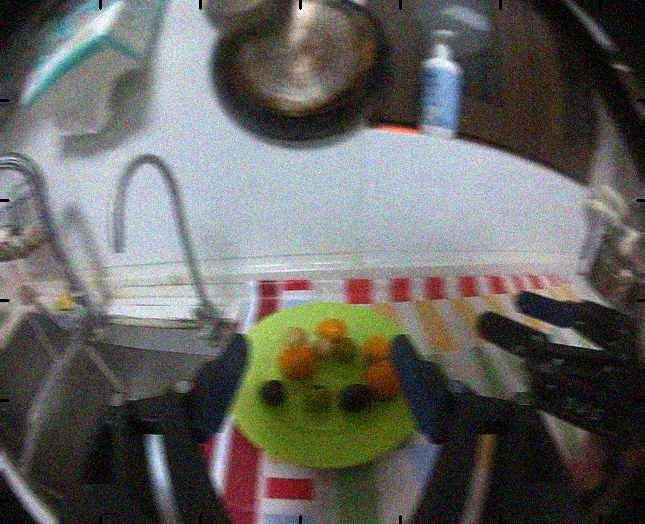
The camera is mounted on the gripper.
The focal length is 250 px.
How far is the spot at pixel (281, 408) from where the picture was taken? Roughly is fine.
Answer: 22 centimetres
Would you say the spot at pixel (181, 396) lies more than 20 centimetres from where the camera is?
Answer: no
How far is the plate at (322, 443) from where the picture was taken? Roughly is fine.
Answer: 18 centimetres
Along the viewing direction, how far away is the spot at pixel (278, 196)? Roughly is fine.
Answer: 33 centimetres
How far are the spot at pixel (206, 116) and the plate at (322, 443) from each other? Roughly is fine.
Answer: 40 centimetres
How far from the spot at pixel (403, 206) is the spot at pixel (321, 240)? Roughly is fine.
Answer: 13 centimetres
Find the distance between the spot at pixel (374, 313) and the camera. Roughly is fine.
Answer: 32 centimetres
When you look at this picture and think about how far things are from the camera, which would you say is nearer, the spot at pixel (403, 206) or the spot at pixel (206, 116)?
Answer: the spot at pixel (206, 116)
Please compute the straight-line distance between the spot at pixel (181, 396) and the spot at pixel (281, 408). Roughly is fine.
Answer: 18 centimetres
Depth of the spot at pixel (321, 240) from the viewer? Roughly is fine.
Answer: 37 centimetres
